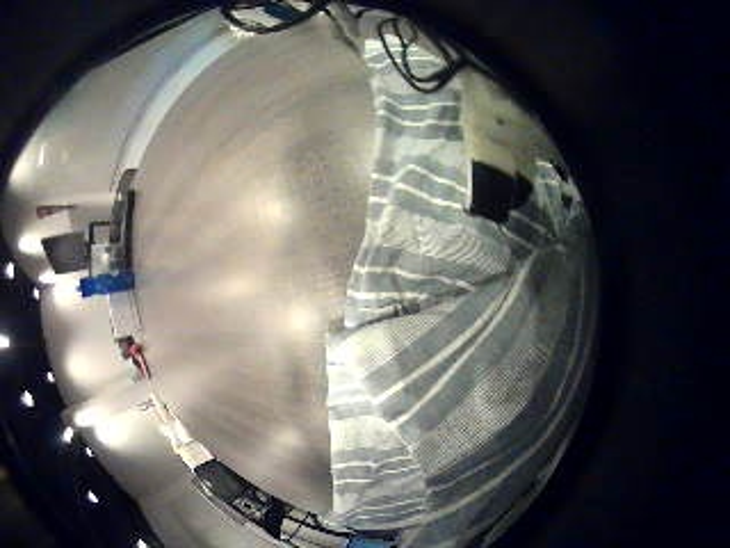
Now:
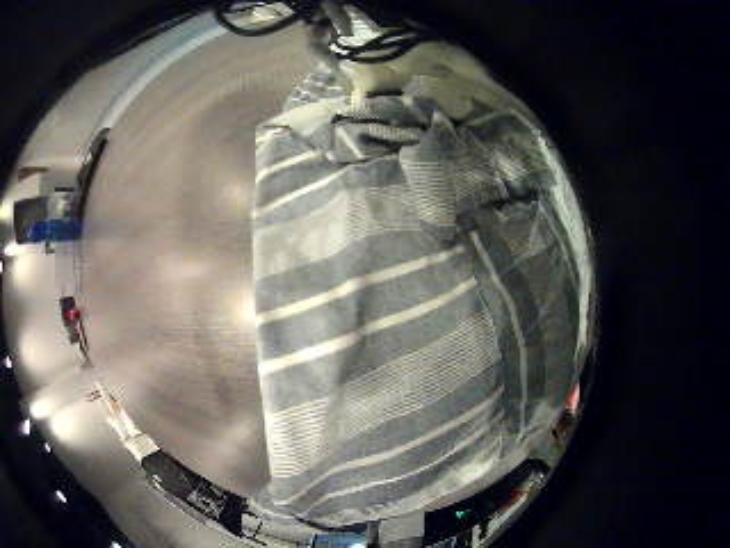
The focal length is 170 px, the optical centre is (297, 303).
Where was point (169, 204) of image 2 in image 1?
[246, 334]
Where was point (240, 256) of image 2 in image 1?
[316, 394]
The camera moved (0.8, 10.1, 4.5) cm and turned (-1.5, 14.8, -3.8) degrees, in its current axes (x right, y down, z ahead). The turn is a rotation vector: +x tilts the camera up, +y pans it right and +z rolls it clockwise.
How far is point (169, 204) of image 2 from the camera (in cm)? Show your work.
Match in image 1: (246, 334)
Lens distortion: too large to triangulate
Depth by eye ≈ 10.3 cm
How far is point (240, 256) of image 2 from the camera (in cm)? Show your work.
Match in image 1: (316, 394)
Lens distortion: small
Without the rotation = (316, 394) rotated by (1.5, -14.8, 3.8) degrees = (266, 389)
Parallax in y = 389 − 256 = 133 px
Pixels from centre = 389 − 303 = 86 px
Depth = (focal length × move down − pixels from centre × move ahead) / parallax = (170 × 10.1 − 86 × 4.5) / 133 = (1717 − 387) / 133 = 1330 / 133 = 10.0 cm
